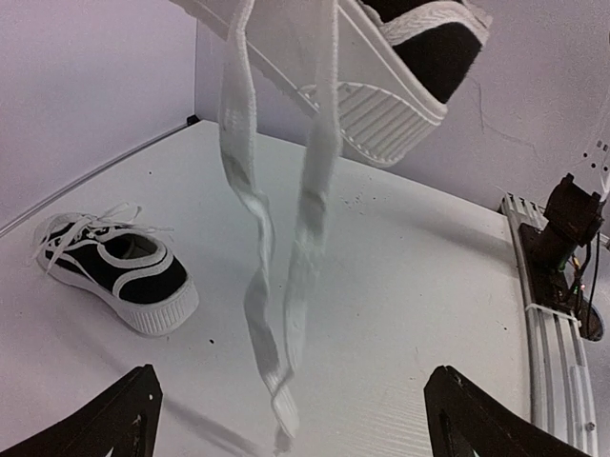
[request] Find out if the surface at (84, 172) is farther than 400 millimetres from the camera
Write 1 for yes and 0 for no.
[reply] 1
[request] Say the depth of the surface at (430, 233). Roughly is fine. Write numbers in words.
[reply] Four hundred sixty-eight millimetres.
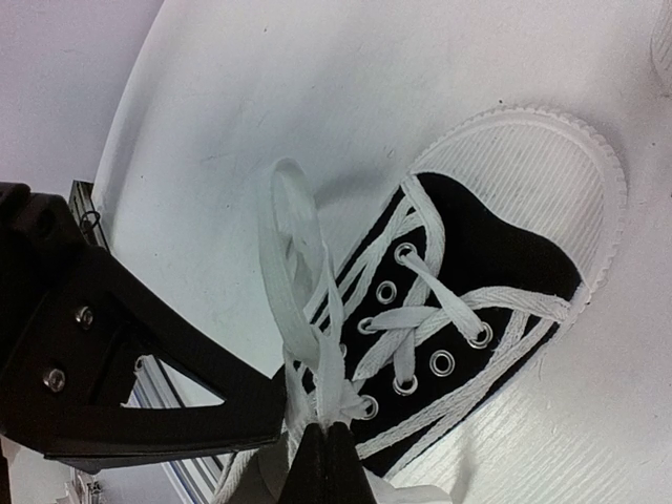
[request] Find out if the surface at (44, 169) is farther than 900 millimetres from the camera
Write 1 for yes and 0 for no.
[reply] 0
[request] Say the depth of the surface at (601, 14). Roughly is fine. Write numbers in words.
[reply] One hundred eleven millimetres.
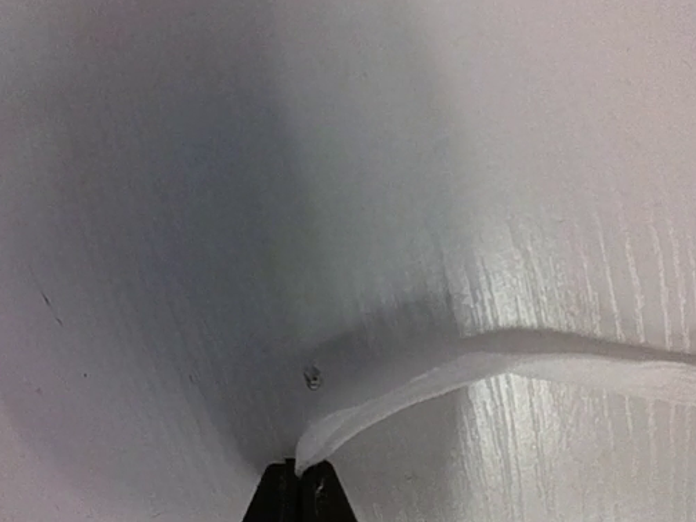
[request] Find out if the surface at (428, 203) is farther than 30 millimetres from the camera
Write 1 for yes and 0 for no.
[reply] 1
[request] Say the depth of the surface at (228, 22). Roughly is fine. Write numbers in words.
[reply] Seventy-nine millimetres.
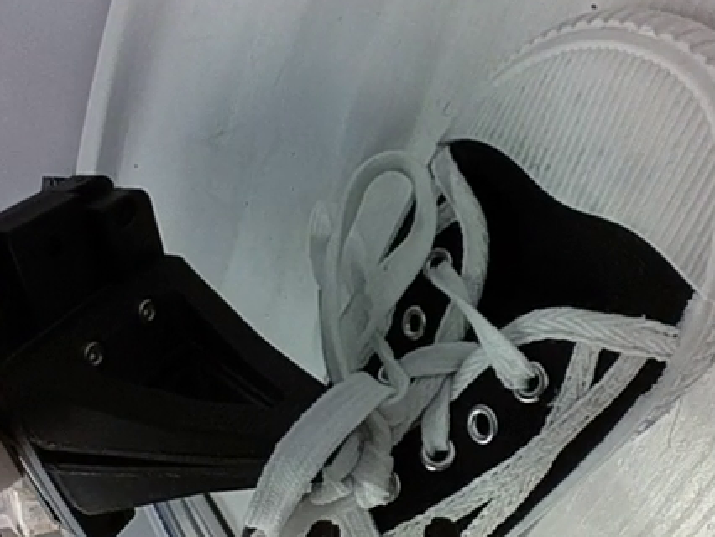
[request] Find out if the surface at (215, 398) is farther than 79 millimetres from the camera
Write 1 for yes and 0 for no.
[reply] 1
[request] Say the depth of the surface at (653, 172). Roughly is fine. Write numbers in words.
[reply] One hundred millimetres.
